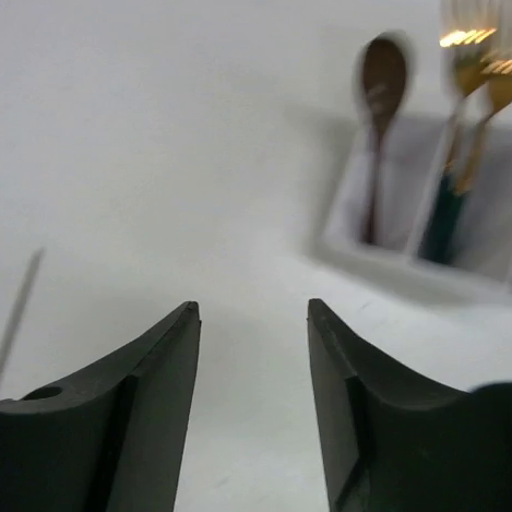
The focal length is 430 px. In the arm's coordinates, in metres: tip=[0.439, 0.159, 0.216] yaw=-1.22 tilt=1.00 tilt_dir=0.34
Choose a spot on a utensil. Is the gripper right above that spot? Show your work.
Utensil: pixel (510, 54)
Where the gripper would land: (261, 308)
Offset right in the picture: about 0.137 m
Offset up in the picture: about 0.132 m
Picture right, in the arm's axes = (cos(yaw), sin(yaw)) = (cos(-1.22), sin(-1.22)) = (0.344, -0.939)
Picture up, in the arm's axes = (-sin(yaw), cos(yaw)) = (0.939, 0.344)
Move = offset right * picture right + offset up * picture up = 0.137 * (0.344, -0.939) + 0.132 * (0.939, 0.344) = (0.171, -0.083) m
Target = tip + move = (0.439, 0.159) + (0.171, -0.083) = (0.610, 0.076) m
Distance to move = sqrt(0.171^2 + (-0.083)^2) = 0.190 m
Lined up (within 0.02 m)? 0.190 >= 0.02, so no
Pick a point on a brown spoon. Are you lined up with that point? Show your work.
Brown spoon: pixel (383, 59)
Where the gripper would land: (261, 308)
Offset right in the picture: about 0.077 m
Offset up in the picture: about 0.146 m
Picture right, in the arm's axes = (cos(yaw), sin(yaw)) = (cos(-1.22), sin(-1.22)) = (0.344, -0.939)
Picture up, in the arm's axes = (-sin(yaw), cos(yaw)) = (0.939, 0.344)
Move = offset right * picture right + offset up * picture up = 0.077 * (0.344, -0.939) + 0.146 * (0.939, 0.344) = (0.164, -0.022) m
Target = tip + move = (0.439, 0.159) + (0.164, -0.022) = (0.603, 0.137) m
Distance to move = sqrt(0.164^2 + (-0.022)^2) = 0.165 m
Lined up (within 0.02 m)? 0.165 >= 0.02, so no
